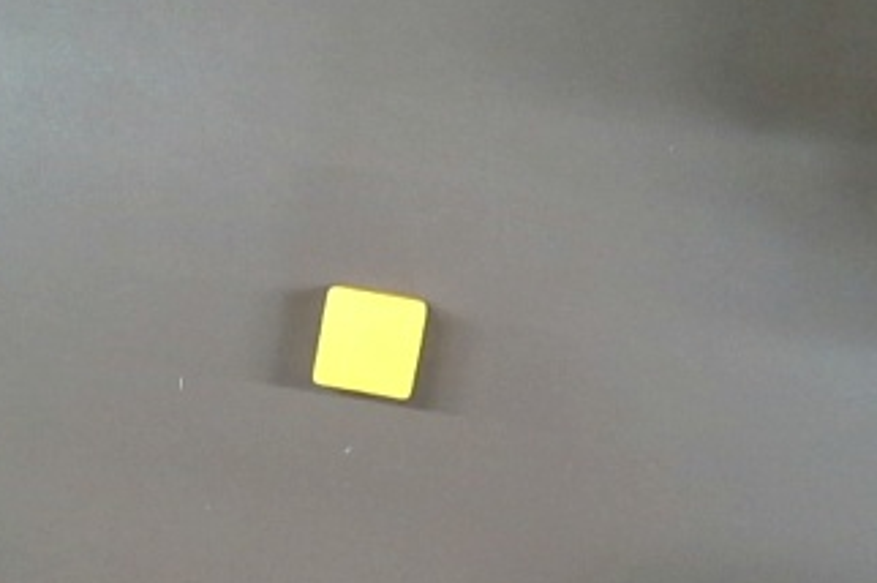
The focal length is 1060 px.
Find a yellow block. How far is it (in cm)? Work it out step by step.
Position in the image: (374, 333)
Edge pixels: (319, 334), (421, 352)
Apparent span = √((421 − 319)² + (352 − 334)²) = 104 px
Physical span ≈ 5.1 cm
Depth = focal length × physical span ÷ apparent span = 1060 × 5.1 ÷ 104 = 52.0 cm
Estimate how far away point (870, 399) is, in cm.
55.9
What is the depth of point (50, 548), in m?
0.597
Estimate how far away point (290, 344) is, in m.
0.572
